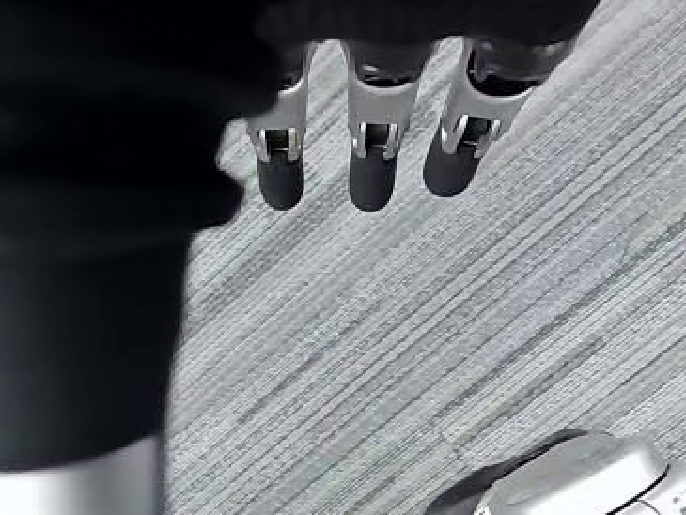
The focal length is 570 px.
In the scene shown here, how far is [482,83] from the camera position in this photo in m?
0.12

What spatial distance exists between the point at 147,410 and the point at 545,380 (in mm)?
592

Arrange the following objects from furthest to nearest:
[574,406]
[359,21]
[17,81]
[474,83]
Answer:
[574,406] → [474,83] → [359,21] → [17,81]

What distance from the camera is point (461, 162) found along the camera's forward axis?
0.559ft

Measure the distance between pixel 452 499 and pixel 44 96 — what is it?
0.60 m

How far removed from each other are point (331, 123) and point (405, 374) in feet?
1.04

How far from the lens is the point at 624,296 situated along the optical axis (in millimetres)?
604

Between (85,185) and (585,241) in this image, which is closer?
(85,185)

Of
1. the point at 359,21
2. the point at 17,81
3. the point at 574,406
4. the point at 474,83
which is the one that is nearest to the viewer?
the point at 17,81

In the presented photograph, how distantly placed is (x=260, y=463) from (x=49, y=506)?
58.8 cm

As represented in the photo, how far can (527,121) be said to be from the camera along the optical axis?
2.206ft

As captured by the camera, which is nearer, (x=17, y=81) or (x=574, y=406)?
(x=17, y=81)

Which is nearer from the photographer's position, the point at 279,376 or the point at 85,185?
the point at 85,185

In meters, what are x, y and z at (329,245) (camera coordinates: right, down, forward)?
(-0.016, -0.012, 0.669)

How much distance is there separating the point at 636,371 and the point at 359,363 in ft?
0.91

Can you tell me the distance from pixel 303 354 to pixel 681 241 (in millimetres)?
406

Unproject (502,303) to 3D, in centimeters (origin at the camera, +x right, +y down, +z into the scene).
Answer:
(17.0, 5.1, 61.9)

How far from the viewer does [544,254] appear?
0.63 m

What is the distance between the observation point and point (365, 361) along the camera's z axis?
0.62 metres

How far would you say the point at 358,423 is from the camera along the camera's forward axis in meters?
0.60

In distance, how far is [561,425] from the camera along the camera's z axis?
57.7cm

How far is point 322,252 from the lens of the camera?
2.194 feet

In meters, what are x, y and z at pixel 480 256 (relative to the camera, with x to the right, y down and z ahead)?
(0.148, 0.002, 0.637)
